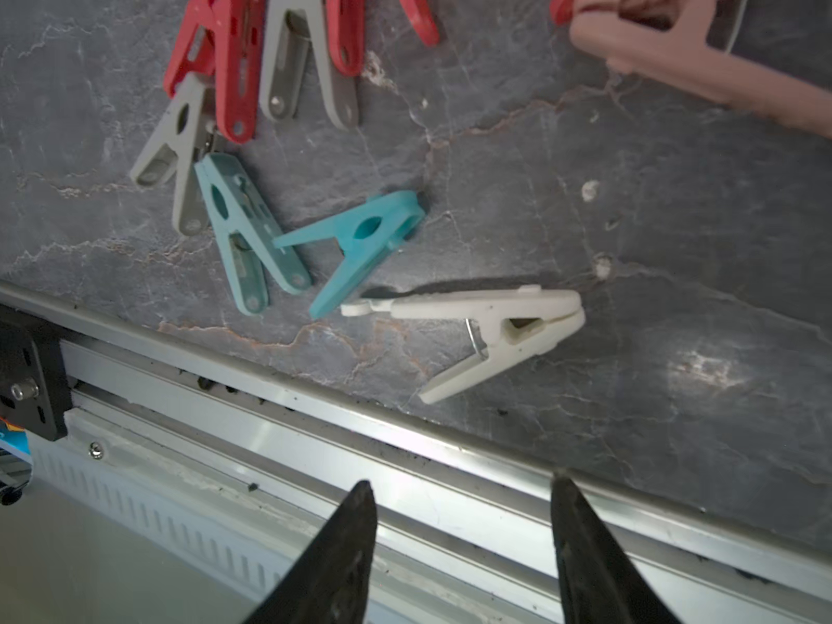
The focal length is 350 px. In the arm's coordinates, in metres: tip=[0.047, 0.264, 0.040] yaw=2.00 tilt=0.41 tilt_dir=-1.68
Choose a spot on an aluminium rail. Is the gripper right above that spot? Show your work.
Aluminium rail: at (436, 432)
Where the gripper would land: (491, 431)
Error right in the image: about -0.021 m
Error up in the image: about -0.005 m
Image right, in the arm's axes = (cos(yaw), sin(yaw)) = (cos(2.00), sin(2.00)) = (-0.416, 0.909)
Image up, in the arm's axes = (-sin(yaw), cos(yaw)) = (-0.909, -0.416)
Move = error right * image right + error up * image up = -0.021 * (-0.416, 0.909) + (-0.005) * (-0.909, -0.416) = (0.013, -0.017) m
Goal = tip + move = (0.047, 0.264) + (0.013, -0.017) = (0.060, 0.247) m
Length of the move = sqrt(0.013^2 + (-0.017)^2) = 0.021 m
Lined up (within 0.02 m)? 0.021 >= 0.02, so no
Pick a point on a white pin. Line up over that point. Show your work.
White pin: at (490, 323)
Where the gripper would land: (491, 431)
Error right in the image: about 0.003 m
Error up in the image: about 0.042 m
Image right, in the arm's axes = (cos(yaw), sin(yaw)) = (cos(2.00), sin(2.00)) = (-0.416, 0.909)
Image up, in the arm's axes = (-sin(yaw), cos(yaw)) = (-0.909, -0.416)
Move = error right * image right + error up * image up = 0.003 * (-0.416, 0.909) + 0.042 * (-0.909, -0.416) = (-0.039, -0.015) m
Goal = tip + move = (0.047, 0.264) + (-0.039, -0.015) = (0.008, 0.249) m
Length of the move = sqrt((-0.039)^2 + (-0.015)^2) = 0.042 m
Lined up before the move (within 0.02 m)? 0.042 >= 0.02, so no
